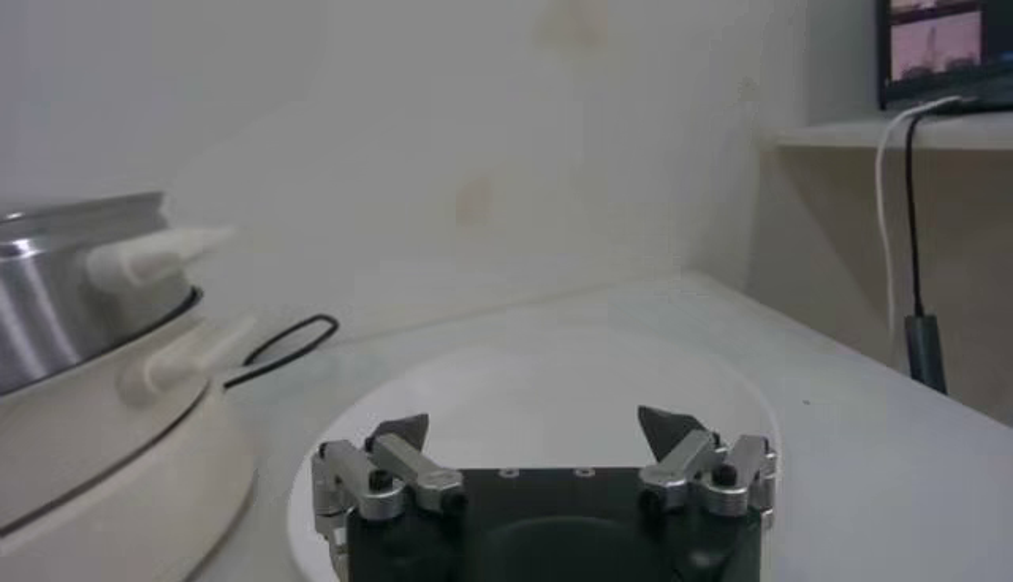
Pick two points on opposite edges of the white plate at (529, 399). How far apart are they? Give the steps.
Actual size ≈ 30.7 cm
Opposite edges: (362, 399), (760, 395)
Size in the image = √((760 - 362)² + (399 - 395)²) = 398 px
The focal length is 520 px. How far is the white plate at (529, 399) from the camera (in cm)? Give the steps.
Depth = focal length × actual size / size in the image = 520 × 30.7 / 398 = 40.1 cm
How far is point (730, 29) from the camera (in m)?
0.626
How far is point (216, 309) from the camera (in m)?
0.616
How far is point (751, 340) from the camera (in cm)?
47.3
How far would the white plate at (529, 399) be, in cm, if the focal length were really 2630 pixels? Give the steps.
Depth = focal length × actual size / size in the image = 2630 × 30.7 / 398 = 202.9 cm
